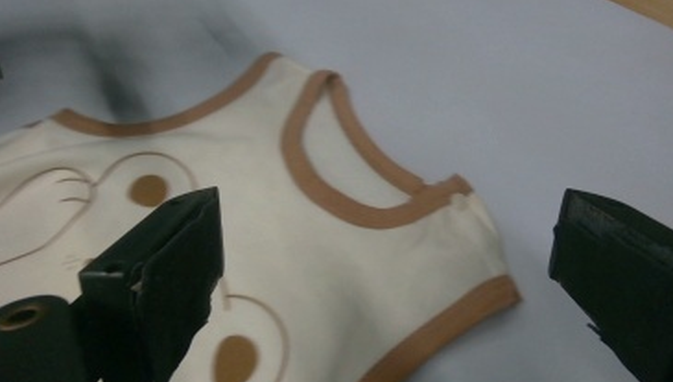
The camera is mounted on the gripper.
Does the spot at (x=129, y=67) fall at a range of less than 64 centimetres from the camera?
Yes.

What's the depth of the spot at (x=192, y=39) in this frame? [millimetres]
The depth is 312 millimetres.

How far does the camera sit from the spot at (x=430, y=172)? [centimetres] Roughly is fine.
Depth: 22 centimetres.

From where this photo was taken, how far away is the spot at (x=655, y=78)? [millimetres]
I'd estimate 243 millimetres.

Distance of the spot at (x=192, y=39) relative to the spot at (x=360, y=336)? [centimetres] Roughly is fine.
Around 26 centimetres, point to point.

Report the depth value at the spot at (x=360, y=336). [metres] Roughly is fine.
0.17 metres.

